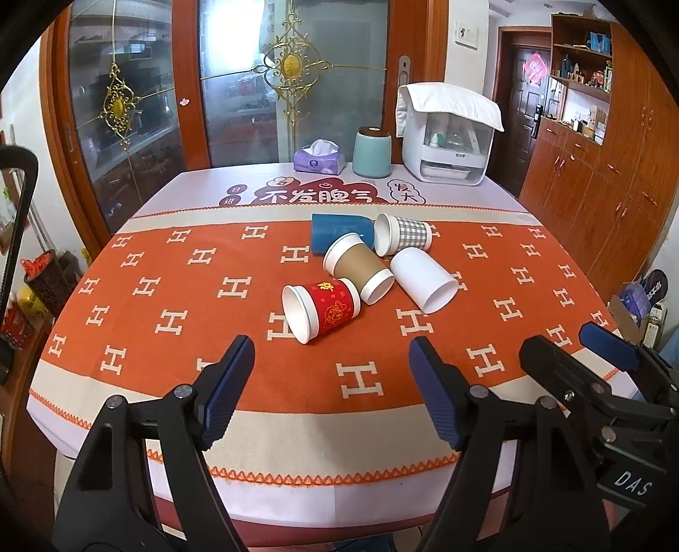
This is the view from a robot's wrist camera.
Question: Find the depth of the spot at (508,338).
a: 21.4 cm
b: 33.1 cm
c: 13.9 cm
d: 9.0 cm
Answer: b

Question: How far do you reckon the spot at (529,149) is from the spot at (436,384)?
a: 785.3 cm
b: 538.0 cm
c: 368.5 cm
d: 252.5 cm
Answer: c

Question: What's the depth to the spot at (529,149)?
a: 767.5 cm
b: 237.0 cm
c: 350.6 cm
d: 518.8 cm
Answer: b

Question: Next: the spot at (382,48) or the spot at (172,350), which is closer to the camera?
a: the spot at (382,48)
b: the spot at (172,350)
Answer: b

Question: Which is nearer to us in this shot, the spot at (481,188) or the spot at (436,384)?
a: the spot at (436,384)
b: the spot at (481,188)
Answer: a

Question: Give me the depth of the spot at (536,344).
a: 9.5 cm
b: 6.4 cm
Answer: a

